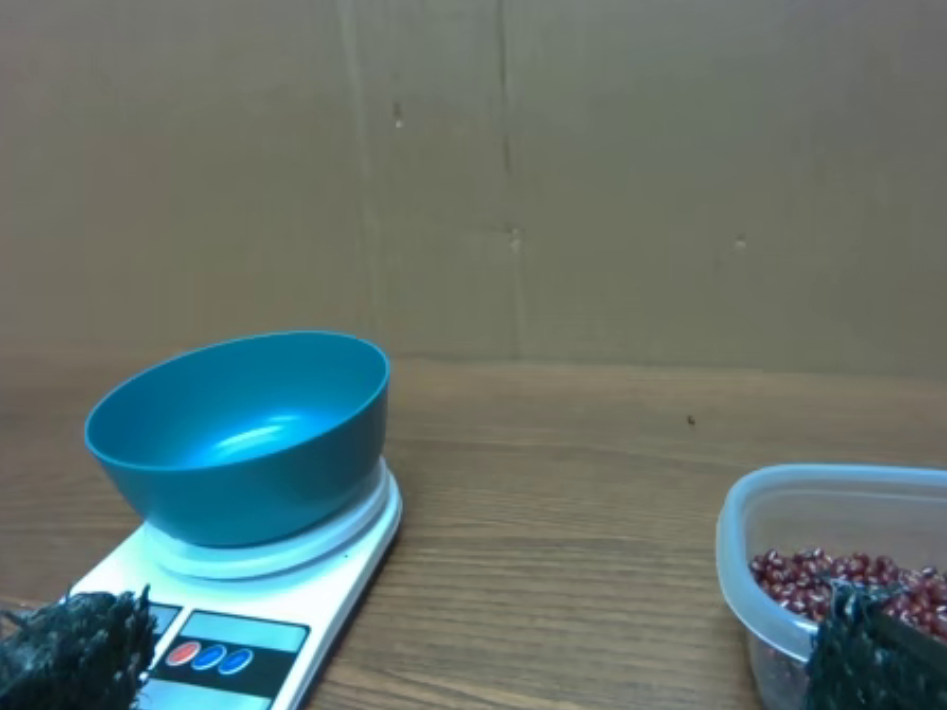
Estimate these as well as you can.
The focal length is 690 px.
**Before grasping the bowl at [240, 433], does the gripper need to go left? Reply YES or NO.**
YES.

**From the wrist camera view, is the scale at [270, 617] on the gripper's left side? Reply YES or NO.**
YES.

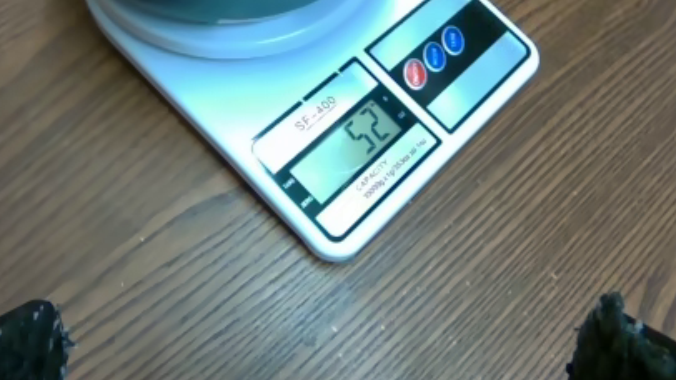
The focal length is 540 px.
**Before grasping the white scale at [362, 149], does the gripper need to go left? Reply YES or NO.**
NO.

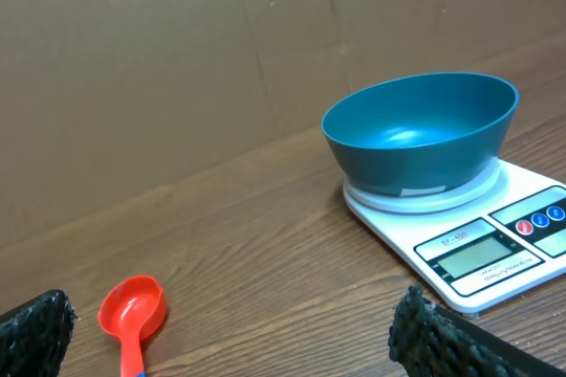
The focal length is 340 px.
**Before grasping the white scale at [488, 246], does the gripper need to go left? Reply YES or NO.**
NO.

